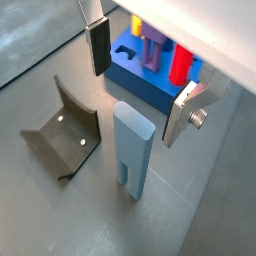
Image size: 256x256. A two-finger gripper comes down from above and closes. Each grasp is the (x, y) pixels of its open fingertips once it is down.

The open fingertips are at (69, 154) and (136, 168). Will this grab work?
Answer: No

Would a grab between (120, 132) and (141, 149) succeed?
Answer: No

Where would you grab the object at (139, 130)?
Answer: [[102, 130], [163, 148]]

